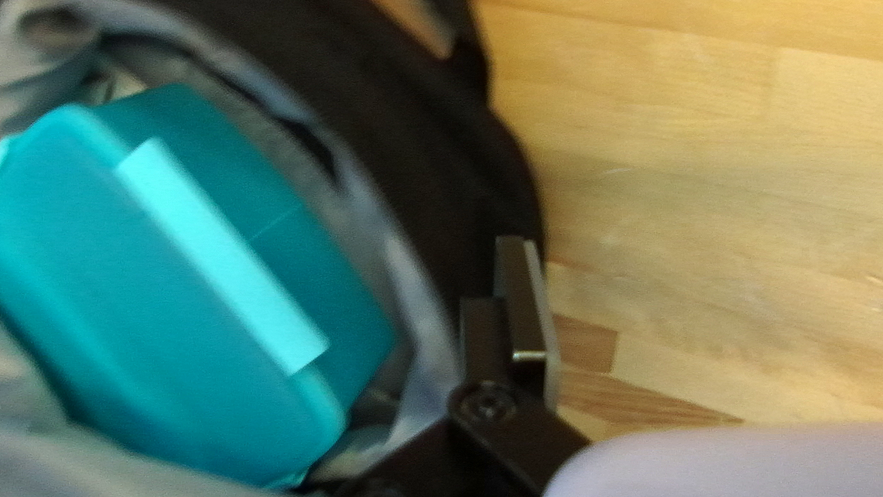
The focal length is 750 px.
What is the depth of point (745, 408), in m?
0.33
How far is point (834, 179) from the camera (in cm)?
26.9
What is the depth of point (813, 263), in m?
0.29
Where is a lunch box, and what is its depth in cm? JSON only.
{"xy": [135, 287], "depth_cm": 31.3}
